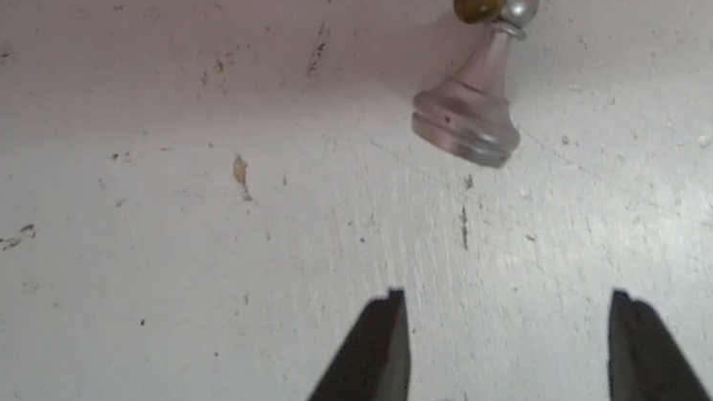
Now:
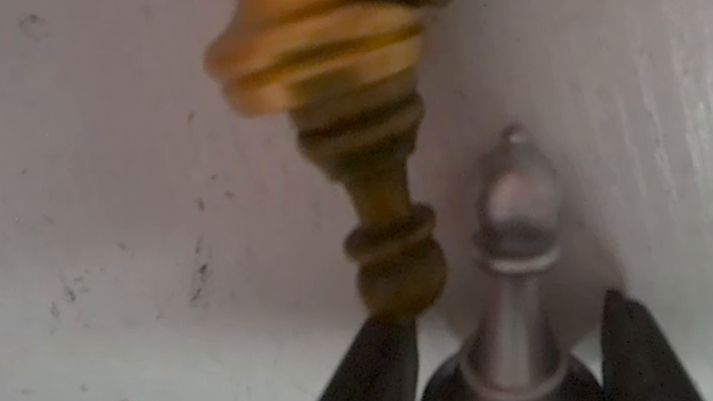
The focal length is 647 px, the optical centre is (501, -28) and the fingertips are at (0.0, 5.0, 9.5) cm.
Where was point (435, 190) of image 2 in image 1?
out of view
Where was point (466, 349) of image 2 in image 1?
[458, 65]
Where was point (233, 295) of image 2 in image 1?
[338, 67]
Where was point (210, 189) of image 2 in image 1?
out of view
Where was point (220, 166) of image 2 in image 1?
out of view
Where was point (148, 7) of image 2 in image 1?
out of view
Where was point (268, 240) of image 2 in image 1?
[371, 26]
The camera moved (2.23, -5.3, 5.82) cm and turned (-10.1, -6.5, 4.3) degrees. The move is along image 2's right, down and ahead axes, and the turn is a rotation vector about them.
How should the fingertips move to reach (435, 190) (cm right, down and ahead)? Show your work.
In image 1: out of view, so can't triangulate
Depth by eye ≈ 9.5 cm
Right of the camera ≈ -1.0 cm
Down from the camera ≈ 3.0 cm
Offset = (right, down, depth) − fingertips = (-1.0, 3.0, 9.5) − (0.0, 5.0, 9.5) = (-1.0, -2.0, 0.0) cm
Between the fingers? no
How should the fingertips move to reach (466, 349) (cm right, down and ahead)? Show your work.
In image 1: (458, 65)
Lens distortion: small
Corrected for the turn = (458, 65) rotated by (10.1, 6.5, -4.3) degrees = (534, -50)
Disparity in y = -50 − 349 = -399 px
Pixels from centre = -50 − (-28) = -22 px
Depth = (focal length × move down − pixels from centre × move ahead) ÷ disparity = (647 × (-5.3) − (-22) × 5.82) ÷ (-399) = (-3429.1 − (-128.04)) ÷ (-399) = -3301.06 ÷ (-399) = 8.3 cm
Right of the camera ≈ -0.4 cm
Down from the camera ≈ 4.5 cm
Offset = (right, down, depth) − fingertips = (-0.4, 4.5, 8.3) − (0.0, 5.0, 9.5) = (-0.4, -0.5, -1.2) cm
Between the fingers? maybe
